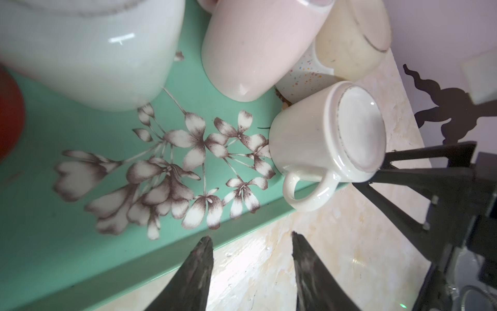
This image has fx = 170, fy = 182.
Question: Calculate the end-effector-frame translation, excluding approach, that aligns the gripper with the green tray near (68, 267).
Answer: left by 11.8 cm, down by 2.6 cm

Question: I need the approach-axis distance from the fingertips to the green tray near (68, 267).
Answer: 0.6 cm

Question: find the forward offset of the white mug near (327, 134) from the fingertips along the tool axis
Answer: 6.1 cm

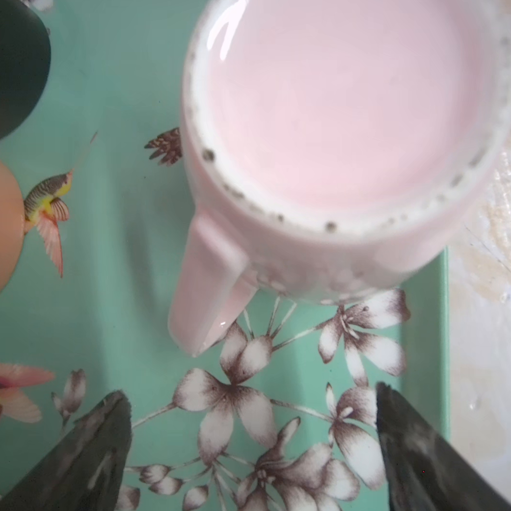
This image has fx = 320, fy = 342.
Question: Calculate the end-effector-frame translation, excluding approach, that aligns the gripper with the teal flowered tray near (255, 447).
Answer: right by 0.3 cm, down by 5.8 cm

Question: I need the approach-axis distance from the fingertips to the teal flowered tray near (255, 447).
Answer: 2.5 cm

